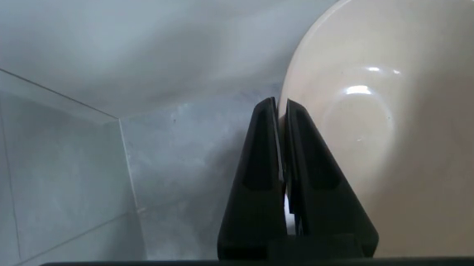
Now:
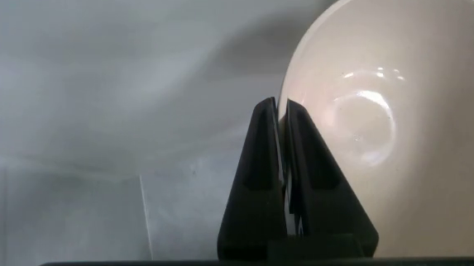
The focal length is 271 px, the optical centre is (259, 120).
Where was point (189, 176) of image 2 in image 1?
[170, 124]
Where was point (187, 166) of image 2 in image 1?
[168, 114]
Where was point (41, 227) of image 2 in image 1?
[36, 154]
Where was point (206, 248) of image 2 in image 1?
[187, 191]
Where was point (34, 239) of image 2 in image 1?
[31, 164]
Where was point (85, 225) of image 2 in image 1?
[74, 160]
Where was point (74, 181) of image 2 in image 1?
[62, 116]
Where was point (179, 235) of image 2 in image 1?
[161, 179]
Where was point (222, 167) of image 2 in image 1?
[203, 116]
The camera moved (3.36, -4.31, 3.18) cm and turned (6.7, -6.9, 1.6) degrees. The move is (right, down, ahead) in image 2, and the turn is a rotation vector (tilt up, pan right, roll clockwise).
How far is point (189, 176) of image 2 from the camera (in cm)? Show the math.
Same point in image 1: (170, 124)
Lens distortion: small
Corrected for the turn = (170, 124) rotated by (-6.7, 6.9, -1.6) degrees = (205, 157)
Shift in y = 157 - 176 = -19 px
Pixels from centre = 157 - 120 = 37 px
Depth = (focal length · move down - pixels from centre · move ahead) / shift = (271 · (-4.31) - 37 · 3.18) / (-19) = (-1168.01 - 117.66) / (-19) = -1285.67 / (-19) = 67.7 cm
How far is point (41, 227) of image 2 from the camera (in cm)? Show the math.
Same point in image 1: (36, 154)
Lens distortion: small
Corrected for the turn = (36, 154) rotated by (-6.7, 6.9, -1.6) degrees = (83, 188)
Shift in x = 83 - 41 = 42 px
Pixels from centre = 83 - 259 = -176 px
Depth = (focal length · move right - pixels from centre · move ahead) / shift = (271 · 3.36 - (-176) · 3.18) / 42 = (910.56 - (-559.68)) / 42 = 1470.24 / 42 = 35.0 cm
